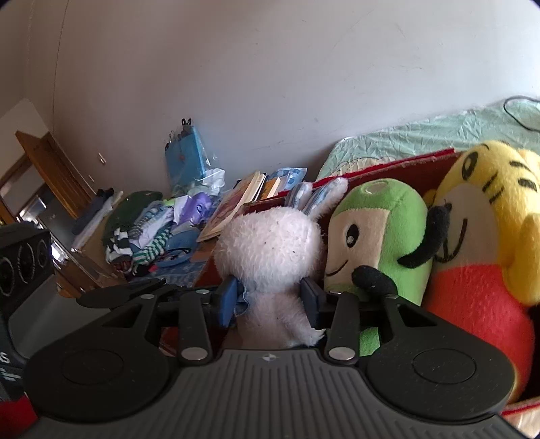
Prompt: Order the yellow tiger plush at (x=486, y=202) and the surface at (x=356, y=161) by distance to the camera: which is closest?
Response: yellow tiger plush at (x=486, y=202)

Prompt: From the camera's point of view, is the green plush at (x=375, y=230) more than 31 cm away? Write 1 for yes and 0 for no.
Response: 0

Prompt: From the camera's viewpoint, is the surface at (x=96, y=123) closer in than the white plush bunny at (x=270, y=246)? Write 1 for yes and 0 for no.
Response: 0

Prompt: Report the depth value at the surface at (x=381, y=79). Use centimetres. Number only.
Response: 45.7

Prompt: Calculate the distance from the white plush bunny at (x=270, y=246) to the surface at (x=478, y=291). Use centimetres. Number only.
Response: 11.6

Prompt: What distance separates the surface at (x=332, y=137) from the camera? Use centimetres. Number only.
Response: 62.8

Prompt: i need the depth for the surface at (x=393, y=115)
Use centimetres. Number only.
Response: 50.3

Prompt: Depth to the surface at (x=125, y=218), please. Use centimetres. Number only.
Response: 70.0

